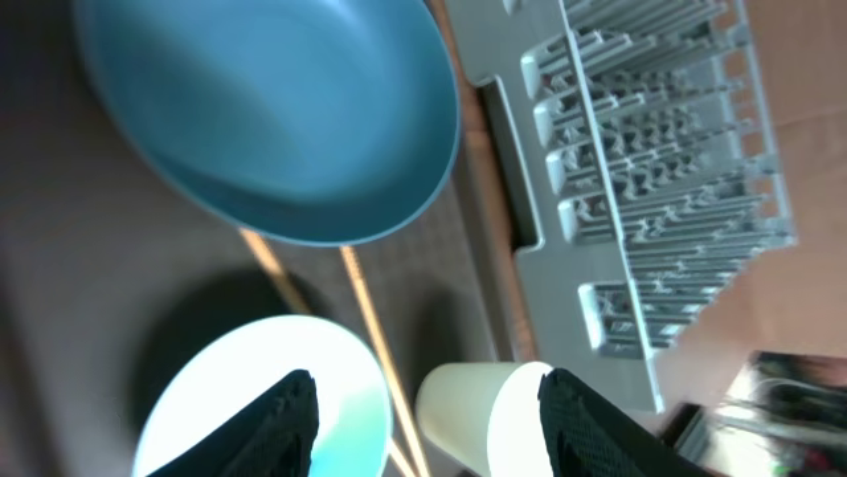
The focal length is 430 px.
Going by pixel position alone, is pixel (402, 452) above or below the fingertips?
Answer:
below
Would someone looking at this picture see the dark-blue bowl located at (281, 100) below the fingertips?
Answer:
no
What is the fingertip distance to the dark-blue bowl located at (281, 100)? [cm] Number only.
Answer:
22.8
